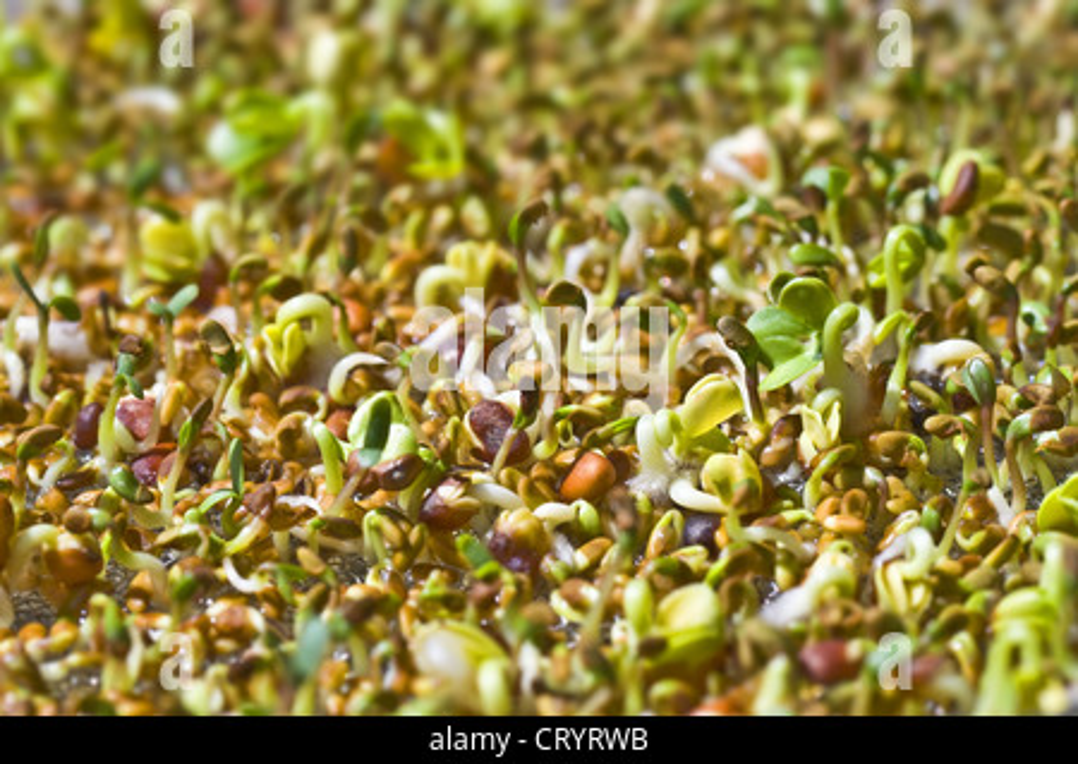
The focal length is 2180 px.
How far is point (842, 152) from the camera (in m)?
0.210
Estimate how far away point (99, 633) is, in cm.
15.4
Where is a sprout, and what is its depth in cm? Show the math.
Location: (41, 346)
Edge pixels: (20, 269), (41, 403)
Apparent size = √((41 - 20)² + (403 - 269)²) = 136 px
Actual size ≈ 1.1 cm
Distance from the camera = focal length × actual size / apparent size = 2180 × 1.1 / 136 = 17.6 cm
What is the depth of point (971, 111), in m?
0.216
